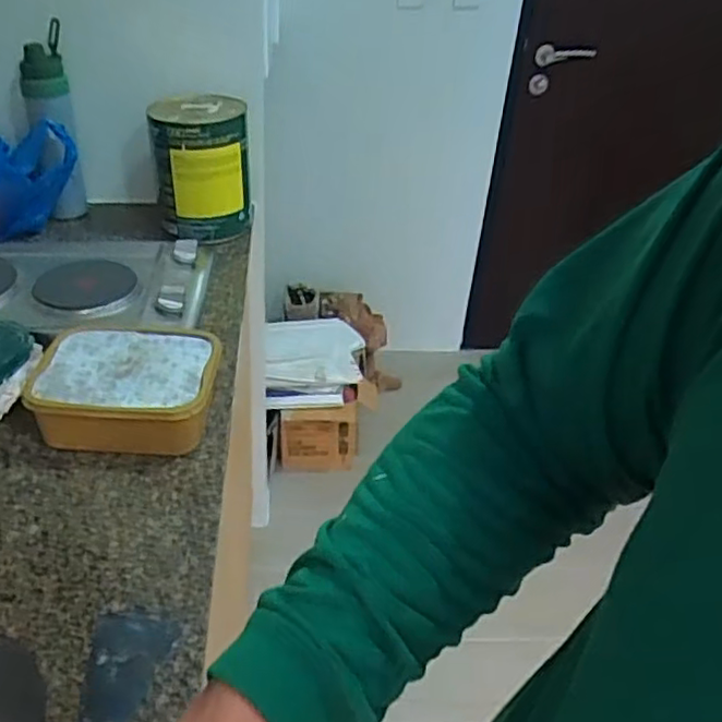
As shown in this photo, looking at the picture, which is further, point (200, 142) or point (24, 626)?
point (200, 142)

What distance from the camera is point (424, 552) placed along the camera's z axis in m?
0.333

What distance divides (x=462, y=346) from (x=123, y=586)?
2.077m

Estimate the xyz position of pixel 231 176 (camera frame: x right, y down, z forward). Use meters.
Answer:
(-0.219, -0.311, 1.184)

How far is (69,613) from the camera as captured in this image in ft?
1.905

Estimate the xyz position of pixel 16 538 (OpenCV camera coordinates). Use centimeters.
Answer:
(-33.0, 17.1, 64.4)

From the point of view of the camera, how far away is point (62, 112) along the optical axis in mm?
1207

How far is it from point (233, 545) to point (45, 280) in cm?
105.7

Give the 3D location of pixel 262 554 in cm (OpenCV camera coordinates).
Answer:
(-27.3, 53.5, 191.0)

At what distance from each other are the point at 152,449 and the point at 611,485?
1.726 ft

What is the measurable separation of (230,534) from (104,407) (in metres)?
1.238

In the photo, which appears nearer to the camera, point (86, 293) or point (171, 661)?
point (171, 661)

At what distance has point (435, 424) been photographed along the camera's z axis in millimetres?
372

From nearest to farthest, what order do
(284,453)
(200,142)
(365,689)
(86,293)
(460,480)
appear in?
(365,689)
(460,480)
(86,293)
(200,142)
(284,453)

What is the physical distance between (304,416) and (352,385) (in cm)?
15.6

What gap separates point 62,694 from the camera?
0.523m

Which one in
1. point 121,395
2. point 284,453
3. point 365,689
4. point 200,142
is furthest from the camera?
point 284,453

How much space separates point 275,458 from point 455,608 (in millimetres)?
1663

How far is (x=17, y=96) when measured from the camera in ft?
3.884

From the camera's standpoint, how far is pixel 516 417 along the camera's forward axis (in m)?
0.359

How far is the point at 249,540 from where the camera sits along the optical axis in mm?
1895

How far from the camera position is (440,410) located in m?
0.378

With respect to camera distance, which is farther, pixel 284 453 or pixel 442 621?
pixel 284 453
